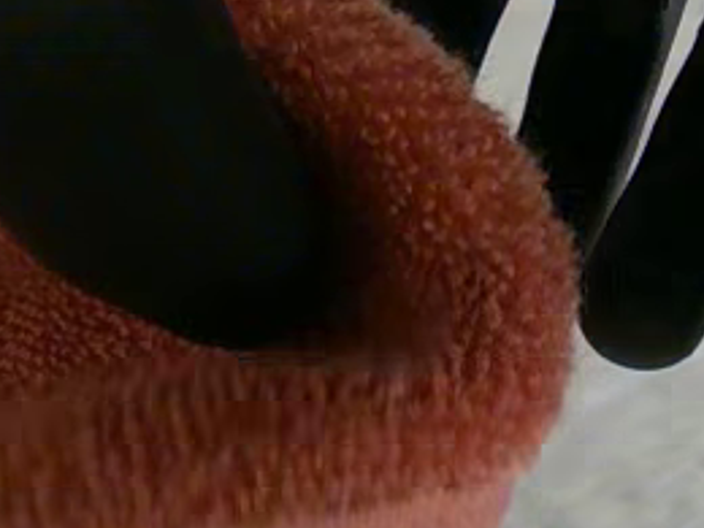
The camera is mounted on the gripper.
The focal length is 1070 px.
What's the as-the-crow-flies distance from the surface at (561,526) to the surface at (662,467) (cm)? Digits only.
6.7
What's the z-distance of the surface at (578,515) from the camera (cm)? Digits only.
57.0
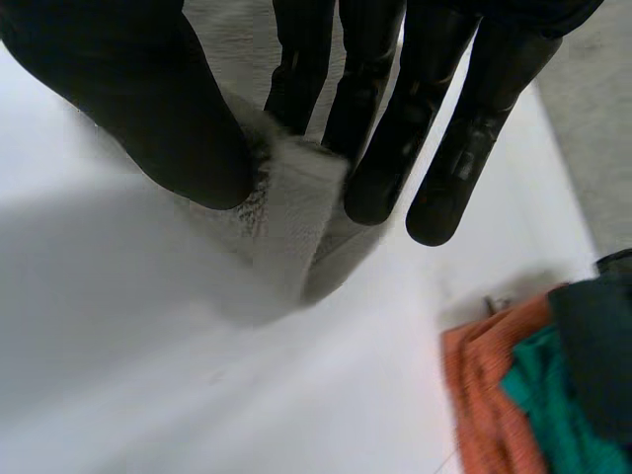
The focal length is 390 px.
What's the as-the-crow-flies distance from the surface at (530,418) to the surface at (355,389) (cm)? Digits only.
11.4
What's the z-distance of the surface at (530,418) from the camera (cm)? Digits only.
24.8
